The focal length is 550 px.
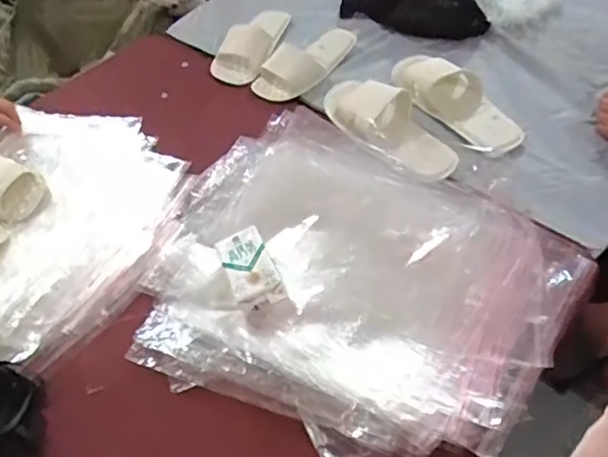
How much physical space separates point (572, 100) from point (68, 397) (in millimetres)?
881

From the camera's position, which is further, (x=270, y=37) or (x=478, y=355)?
(x=270, y=37)

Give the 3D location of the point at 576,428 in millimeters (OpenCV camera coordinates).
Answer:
(601, 439, 1215)

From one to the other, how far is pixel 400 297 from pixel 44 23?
1.203 meters

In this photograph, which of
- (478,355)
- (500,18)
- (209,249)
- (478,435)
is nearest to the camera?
(478,435)

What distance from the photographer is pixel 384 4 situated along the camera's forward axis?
1.052 meters

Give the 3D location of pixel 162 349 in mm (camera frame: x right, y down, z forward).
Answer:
(-177, 151, 693)

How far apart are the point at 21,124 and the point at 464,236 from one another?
740 millimetres

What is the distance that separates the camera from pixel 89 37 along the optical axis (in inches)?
54.43

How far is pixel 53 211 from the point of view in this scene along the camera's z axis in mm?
833

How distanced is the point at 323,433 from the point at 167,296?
0.915 feet

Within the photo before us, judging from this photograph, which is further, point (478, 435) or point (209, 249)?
point (209, 249)

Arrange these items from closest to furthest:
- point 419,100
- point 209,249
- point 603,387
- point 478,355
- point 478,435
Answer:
point 478,435, point 478,355, point 209,249, point 419,100, point 603,387

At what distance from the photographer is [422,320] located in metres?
0.664

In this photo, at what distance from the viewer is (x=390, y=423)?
0.597m

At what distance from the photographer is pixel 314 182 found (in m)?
0.807

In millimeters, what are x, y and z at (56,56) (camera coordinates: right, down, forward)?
(-650, -451, 1447)

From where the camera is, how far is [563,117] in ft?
2.934

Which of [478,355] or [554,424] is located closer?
[478,355]

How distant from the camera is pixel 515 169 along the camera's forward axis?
84.0 cm

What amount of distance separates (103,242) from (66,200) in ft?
0.363

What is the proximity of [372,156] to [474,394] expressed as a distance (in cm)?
34.5

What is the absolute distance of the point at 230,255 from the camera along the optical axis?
0.738 m
